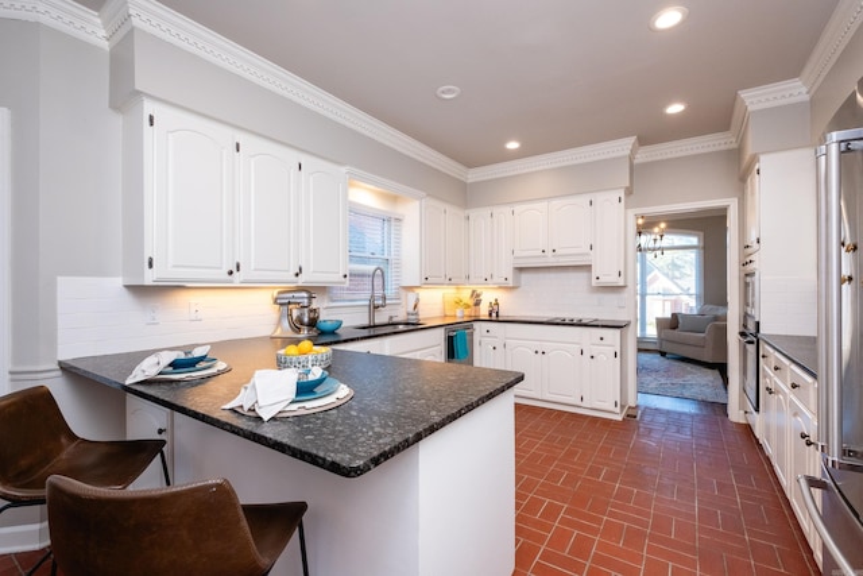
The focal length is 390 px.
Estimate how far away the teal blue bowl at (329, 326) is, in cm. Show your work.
Edge pixels: (315, 326), (341, 326)
True size ~ 20.3 cm
Size in the image = 341 - 315 = 26 px
Depth = focal length * true size / size in the image = 390 * 20.3 / 26 = 304.5 cm
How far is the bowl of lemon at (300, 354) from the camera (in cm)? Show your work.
Edge pixels: (276, 354), (332, 354)
True size ~ 23.7 cm
Size in the image = 332 - 276 = 56 px
Depth = focal length * true size / size in the image = 390 * 23.7 / 56 = 165.1 cm
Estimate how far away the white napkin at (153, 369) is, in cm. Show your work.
Edge pixels: (126, 385), (175, 350)
True size ~ 24.0 cm
Size in the image = sqrt((175 - 126)**2 + (385 - 350)**2) = 60 px
Depth = focal length * true size / size in the image = 390 * 24.0 / 60 = 156.0 cm
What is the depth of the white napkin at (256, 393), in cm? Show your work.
Edge pixels: (222, 408), (297, 370)
True size ~ 25.2 cm
Size in the image = sqrt((297 - 222)**2 + (408 - 370)**2) = 84 px
Depth = focal length * true size / size in the image = 390 * 25.2 / 84 = 117.0 cm
